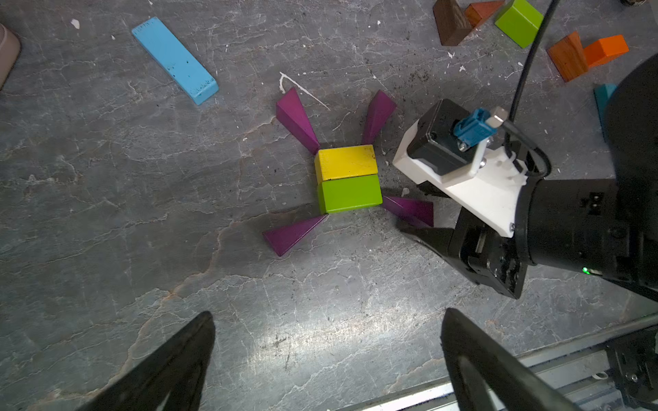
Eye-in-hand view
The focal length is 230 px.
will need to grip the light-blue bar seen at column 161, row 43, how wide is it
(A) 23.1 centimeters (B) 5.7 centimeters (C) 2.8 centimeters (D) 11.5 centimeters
C
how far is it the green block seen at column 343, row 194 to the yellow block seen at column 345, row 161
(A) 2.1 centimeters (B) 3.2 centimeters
B
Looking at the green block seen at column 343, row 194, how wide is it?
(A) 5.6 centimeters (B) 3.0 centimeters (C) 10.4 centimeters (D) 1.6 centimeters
B
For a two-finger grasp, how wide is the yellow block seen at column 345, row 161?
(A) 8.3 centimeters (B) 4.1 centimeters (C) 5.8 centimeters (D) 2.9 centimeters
D
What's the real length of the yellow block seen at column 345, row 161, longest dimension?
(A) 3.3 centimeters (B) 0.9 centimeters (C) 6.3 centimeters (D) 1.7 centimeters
C
